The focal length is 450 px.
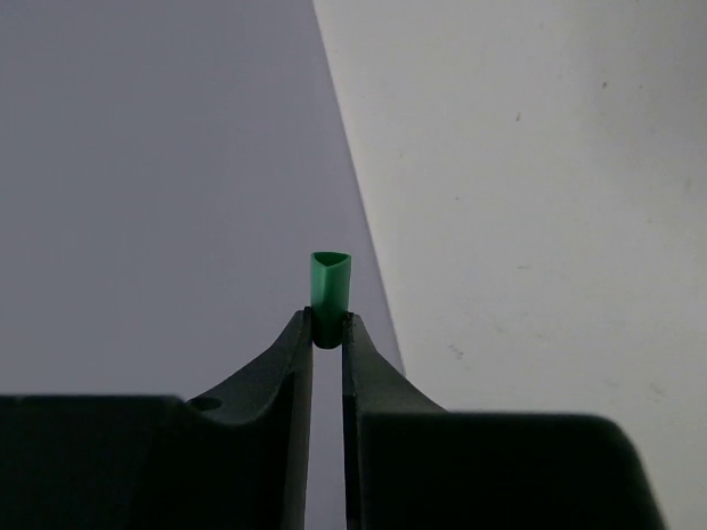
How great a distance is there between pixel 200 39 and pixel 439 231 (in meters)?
0.394

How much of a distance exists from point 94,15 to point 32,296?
341mm

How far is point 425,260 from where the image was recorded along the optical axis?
20.88 inches

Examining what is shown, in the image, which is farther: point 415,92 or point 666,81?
point 415,92

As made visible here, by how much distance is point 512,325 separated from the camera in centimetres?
42.0

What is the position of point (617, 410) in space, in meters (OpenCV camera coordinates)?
(0.201, 0.111, 0.336)

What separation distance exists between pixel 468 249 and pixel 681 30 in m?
0.249

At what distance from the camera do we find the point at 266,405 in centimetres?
7.4

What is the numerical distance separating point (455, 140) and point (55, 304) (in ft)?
1.628

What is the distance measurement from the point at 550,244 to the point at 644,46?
0.147 m

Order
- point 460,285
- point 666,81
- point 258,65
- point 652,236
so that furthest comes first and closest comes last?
point 258,65 > point 460,285 > point 652,236 > point 666,81

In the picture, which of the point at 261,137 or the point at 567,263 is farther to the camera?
the point at 261,137

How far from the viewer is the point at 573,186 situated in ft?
1.029

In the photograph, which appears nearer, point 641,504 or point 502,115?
point 641,504

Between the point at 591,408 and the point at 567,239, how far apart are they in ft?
0.467

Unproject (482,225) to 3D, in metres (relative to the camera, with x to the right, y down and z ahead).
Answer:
(0.121, -0.037, 0.417)

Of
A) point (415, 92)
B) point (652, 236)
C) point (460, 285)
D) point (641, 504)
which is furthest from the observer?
point (460, 285)

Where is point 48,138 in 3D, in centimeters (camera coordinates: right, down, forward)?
(-35.6, -14.8, 51.3)

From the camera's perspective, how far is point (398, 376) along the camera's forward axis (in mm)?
92

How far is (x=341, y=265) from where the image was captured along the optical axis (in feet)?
0.439

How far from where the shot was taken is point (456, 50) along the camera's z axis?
37.9 cm

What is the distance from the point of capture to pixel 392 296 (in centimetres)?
64.4

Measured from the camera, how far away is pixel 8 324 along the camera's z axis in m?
0.513
